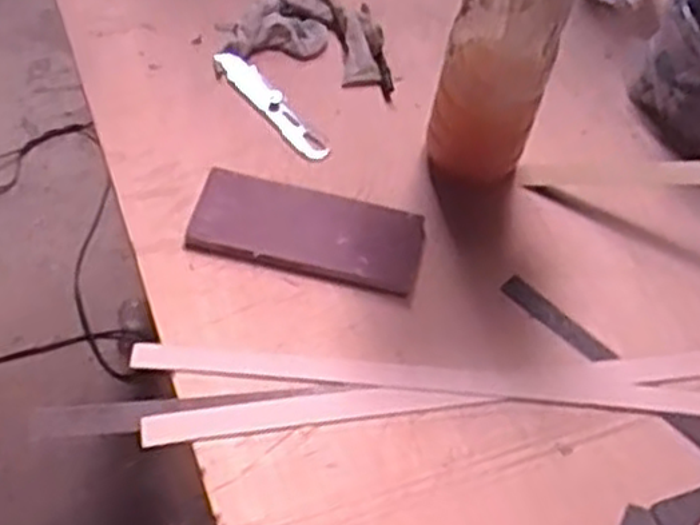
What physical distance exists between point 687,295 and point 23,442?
1102mm

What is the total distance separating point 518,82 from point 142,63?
359mm

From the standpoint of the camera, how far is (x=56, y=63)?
1.98 meters

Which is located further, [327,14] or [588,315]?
[327,14]

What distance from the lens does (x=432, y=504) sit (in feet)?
2.07

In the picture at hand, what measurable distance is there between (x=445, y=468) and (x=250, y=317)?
182mm

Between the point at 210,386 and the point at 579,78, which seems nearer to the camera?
the point at 210,386

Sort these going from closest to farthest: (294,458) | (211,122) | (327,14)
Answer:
(294,458)
(211,122)
(327,14)

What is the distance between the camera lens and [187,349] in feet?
2.21

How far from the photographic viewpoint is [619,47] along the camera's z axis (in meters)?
0.92

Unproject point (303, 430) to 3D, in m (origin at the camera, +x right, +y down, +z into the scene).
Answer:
(-0.033, 0.119, 0.651)

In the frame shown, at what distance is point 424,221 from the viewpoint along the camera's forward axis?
2.504ft

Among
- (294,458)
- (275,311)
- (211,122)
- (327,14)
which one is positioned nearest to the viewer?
(294,458)

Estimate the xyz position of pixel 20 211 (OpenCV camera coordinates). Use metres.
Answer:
(-0.627, -0.096, 1.724)

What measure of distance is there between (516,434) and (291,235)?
0.757 feet

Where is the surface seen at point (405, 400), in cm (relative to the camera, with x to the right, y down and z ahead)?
(4.0, 10.0, 67.2)

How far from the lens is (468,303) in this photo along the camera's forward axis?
0.73 m

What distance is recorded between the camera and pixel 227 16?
883 mm

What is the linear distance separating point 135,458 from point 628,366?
3.164 feet

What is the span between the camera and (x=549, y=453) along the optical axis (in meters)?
0.66

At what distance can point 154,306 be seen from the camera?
69.7 cm

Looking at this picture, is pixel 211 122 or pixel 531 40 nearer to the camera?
pixel 531 40

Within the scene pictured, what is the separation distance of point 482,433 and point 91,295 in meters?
1.13
